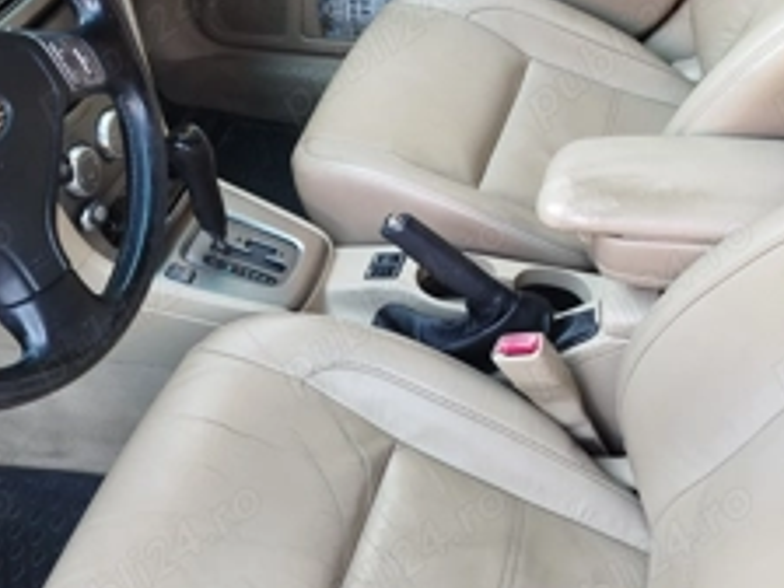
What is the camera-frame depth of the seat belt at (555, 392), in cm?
95.2
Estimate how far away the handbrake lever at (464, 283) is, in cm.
97.6
